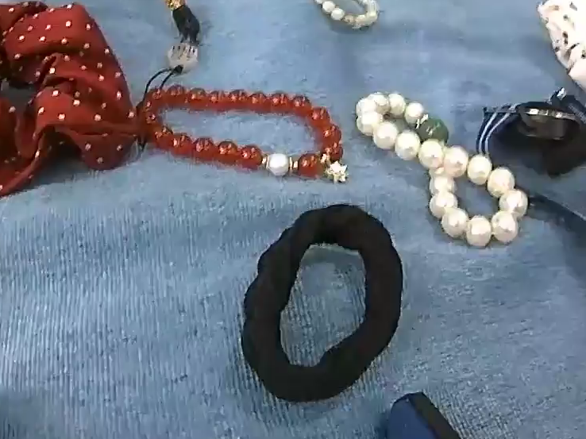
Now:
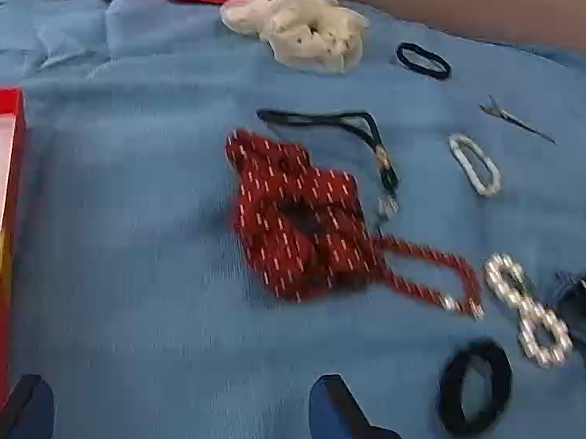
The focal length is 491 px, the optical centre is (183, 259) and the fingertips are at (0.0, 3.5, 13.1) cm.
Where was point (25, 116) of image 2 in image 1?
out of view
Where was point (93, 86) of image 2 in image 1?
out of view
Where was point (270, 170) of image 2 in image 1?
out of view
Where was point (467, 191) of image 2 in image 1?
[322, 27]
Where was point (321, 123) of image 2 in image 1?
out of view
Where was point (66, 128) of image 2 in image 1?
out of view
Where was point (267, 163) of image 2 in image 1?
out of view
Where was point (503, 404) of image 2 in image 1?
[392, 325]
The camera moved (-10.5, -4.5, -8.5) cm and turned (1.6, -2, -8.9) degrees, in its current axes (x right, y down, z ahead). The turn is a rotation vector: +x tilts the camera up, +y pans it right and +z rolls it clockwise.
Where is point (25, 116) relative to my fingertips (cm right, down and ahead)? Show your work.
Same point in image 1: out of view, so can't triangulate
Depth by eye ≈ 29.6 cm
Right of the camera ≈ -10.2 cm
Down from the camera ≈ -9.3 cm
From the fingertips = (right, down, depth) - fingertips = (-10.2, -9.3, 29.6) - (0.0, 3.5, 13.1) = (-10.2, -12.8, 16.5) cm
Would the fingertips close on that exact spot? no
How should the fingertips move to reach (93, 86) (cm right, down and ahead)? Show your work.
Same point in image 1: out of view, so can't triangulate
Depth by eye ≈ 32.7 cm
Right of the camera ≈ -6.4 cm
Down from the camera ≈ -12.2 cm
From the fingertips = (right, down, depth) - fingertips = (-6.4, -12.2, 32.7) - (0.0, 3.5, 13.1) = (-6.4, -15.7, 19.6) cm
Would the fingertips close on that exact spot? no
